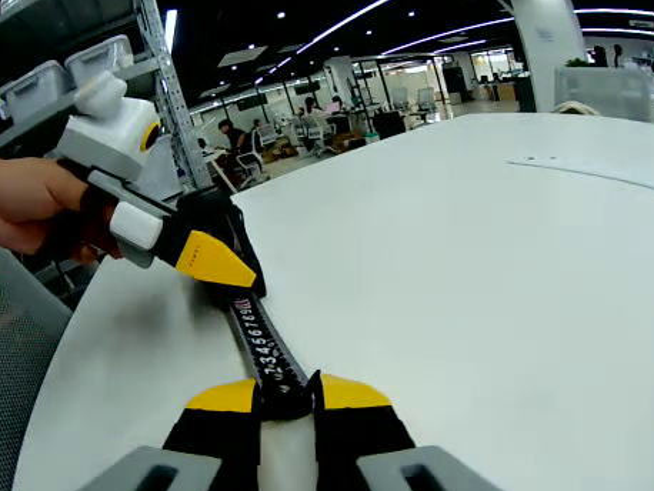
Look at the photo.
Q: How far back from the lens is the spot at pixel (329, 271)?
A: Approx. 23 cm
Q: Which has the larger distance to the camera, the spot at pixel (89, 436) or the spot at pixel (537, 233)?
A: The spot at pixel (537, 233)
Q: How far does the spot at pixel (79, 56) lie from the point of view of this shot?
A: Approx. 72 cm
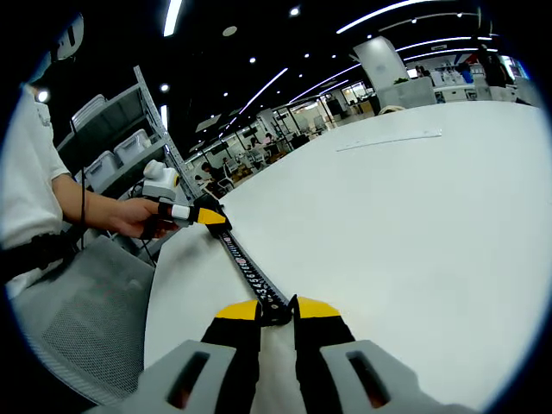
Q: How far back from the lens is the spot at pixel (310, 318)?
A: Approx. 8 cm
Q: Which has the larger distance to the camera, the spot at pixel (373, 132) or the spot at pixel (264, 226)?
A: The spot at pixel (373, 132)
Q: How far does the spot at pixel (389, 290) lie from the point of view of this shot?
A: Approx. 10 cm
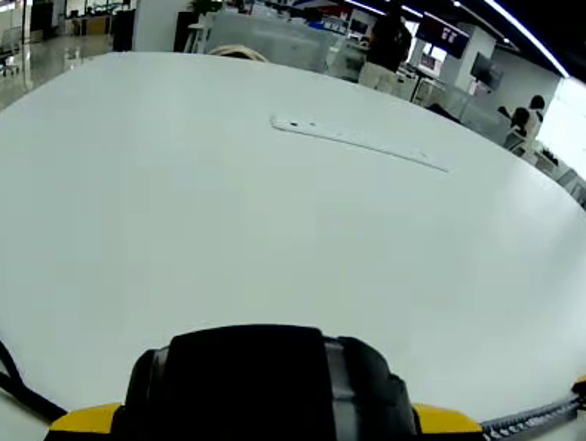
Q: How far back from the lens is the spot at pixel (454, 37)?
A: Approx. 288 cm
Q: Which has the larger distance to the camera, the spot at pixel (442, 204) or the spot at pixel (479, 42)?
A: The spot at pixel (479, 42)
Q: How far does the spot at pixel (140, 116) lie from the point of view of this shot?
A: Approx. 35 cm
